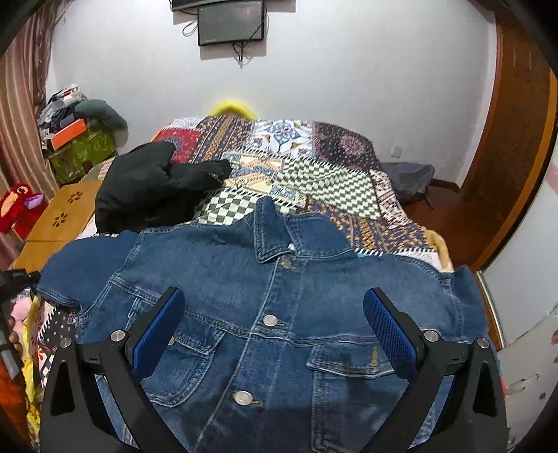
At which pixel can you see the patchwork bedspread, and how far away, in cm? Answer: x=314, y=167, 57 cm
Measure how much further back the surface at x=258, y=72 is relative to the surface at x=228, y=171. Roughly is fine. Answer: Approximately 62 cm.
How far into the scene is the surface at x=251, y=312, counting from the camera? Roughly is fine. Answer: Approximately 25 cm.
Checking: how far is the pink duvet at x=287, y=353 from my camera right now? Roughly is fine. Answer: No pink duvet in this image.
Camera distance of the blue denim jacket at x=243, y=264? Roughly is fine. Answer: Approximately 32 cm.
